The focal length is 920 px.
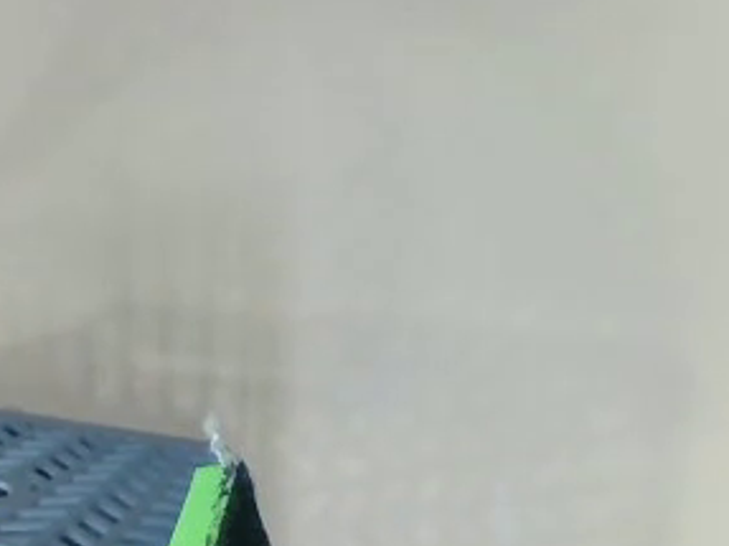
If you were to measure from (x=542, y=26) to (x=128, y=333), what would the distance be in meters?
0.189

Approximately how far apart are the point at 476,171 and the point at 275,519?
152 millimetres

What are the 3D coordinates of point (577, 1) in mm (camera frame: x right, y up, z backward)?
(73, 93, -301)

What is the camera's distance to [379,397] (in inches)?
13.08

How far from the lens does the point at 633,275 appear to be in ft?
1.024

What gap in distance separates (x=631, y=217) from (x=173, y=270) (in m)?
0.166

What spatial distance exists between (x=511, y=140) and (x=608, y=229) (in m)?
0.046

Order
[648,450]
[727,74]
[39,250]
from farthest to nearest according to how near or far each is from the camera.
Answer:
[39,250], [648,450], [727,74]

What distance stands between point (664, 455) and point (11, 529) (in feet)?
0.732

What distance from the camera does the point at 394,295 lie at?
326 mm

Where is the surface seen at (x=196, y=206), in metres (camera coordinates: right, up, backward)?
(-0.061, 0.024, -0.332)

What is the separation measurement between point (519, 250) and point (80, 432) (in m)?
0.177

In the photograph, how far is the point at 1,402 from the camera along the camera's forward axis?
35.7cm

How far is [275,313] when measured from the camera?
33.3 cm

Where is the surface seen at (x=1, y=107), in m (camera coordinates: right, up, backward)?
(-0.142, 0.064, -0.338)

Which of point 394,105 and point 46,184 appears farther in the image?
point 46,184

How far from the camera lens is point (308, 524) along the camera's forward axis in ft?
1.128

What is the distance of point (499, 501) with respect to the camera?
0.331 meters

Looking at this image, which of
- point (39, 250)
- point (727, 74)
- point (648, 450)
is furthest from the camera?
point (39, 250)

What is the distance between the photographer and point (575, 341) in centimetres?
31.9

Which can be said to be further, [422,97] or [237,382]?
[237,382]

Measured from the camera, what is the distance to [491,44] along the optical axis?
308mm
